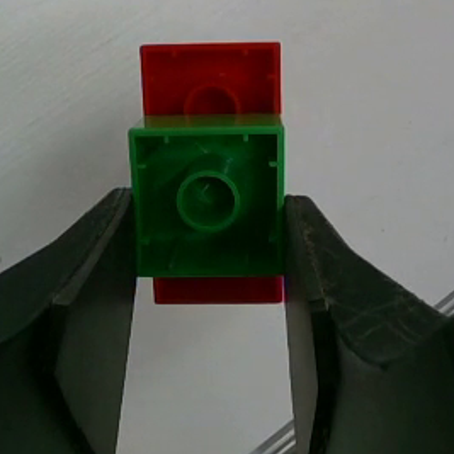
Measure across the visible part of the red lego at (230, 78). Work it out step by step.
Physical size ≈ 3.1 cm
Endpoints: (142, 81), (280, 77)
Size in pixels = √((280 - 142)² + (81 - 77)²) = 138 px
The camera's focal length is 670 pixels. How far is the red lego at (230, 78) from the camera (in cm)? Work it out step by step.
Depth = focal length × physical size / size in pixels = 670 × 3.1 / 138 = 15.1 cm
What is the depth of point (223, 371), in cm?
38.3
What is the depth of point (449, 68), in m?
0.39
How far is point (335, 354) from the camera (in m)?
0.07
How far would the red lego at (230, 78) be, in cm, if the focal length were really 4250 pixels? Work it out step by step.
Depth = focal length × physical size / size in pixels = 4250 × 3.1 / 138 = 95.5 cm
